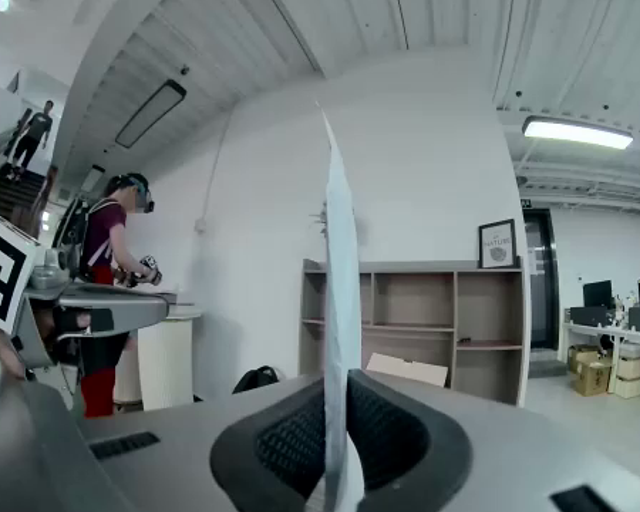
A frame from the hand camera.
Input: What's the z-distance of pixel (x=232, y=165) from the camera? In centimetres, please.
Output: About 163.5 centimetres
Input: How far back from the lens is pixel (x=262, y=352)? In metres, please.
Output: About 1.160 metres
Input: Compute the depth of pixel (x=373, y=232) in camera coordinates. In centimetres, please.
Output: About 101.2 centimetres
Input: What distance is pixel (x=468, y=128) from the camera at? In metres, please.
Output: About 0.896 metres
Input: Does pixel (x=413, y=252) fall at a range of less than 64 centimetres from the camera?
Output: No
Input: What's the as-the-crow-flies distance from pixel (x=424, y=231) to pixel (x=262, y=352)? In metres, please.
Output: About 1.080 metres
